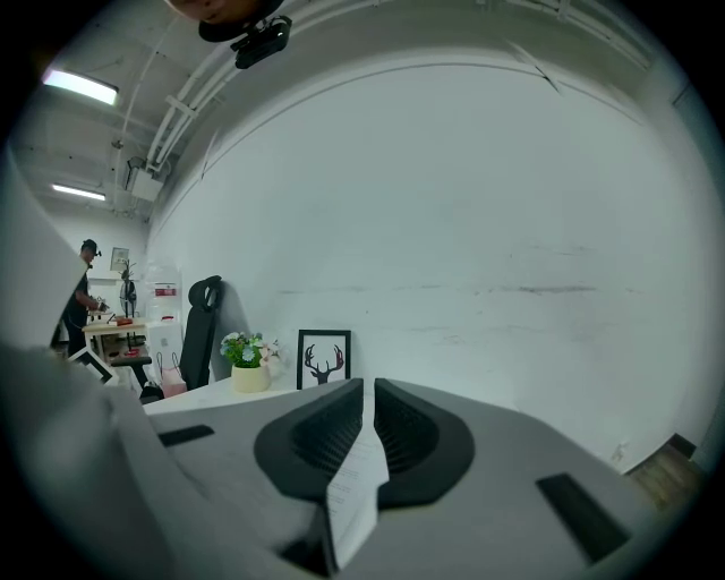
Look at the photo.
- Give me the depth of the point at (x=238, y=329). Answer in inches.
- Looks like 26.6 inches.
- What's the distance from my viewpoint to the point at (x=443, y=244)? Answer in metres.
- Maybe 0.412 metres.
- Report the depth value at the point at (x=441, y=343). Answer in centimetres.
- 40.9 centimetres from the camera.
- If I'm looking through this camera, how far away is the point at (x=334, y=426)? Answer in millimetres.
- I'd say 73 millimetres.
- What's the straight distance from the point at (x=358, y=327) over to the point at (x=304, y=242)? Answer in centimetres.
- It's about 34.0 centimetres.
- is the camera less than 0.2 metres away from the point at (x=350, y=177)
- no
